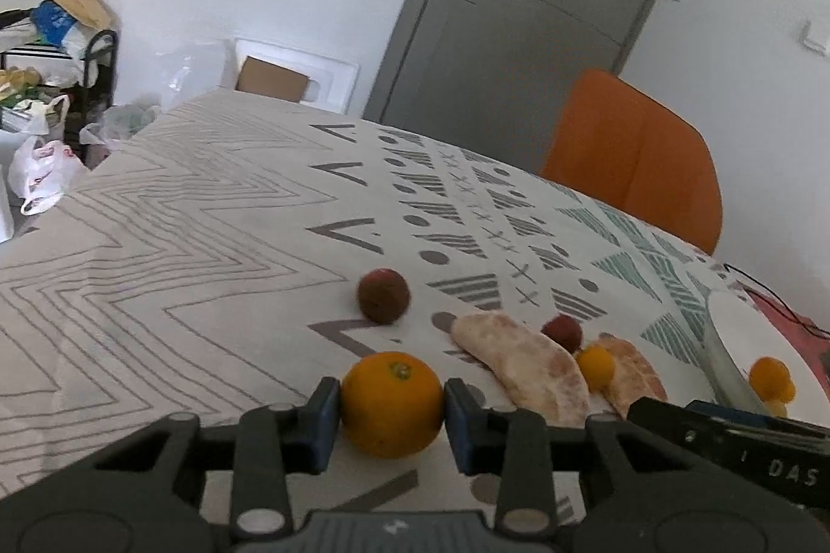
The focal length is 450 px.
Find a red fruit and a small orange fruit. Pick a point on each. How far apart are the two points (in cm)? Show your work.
Red fruit: pixel (562, 330), depth ≈ 24.1 cm
Small orange fruit: pixel (390, 392), depth ≈ 13.4 cm
Gap across the image ≈ 9.6 cm
Depth gap = 24.1 − 13.4 = 10.7 cm
Distance = √(gap across the image² + depth gap²) = √(9.6² + 10.7²) = 14.4 cm
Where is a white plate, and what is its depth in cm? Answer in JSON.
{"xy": [742, 335], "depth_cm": 33.8}
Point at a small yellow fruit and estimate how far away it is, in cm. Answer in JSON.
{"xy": [769, 376], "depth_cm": 27.5}
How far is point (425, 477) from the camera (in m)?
0.16
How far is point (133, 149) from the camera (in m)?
0.27
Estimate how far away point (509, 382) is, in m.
0.21
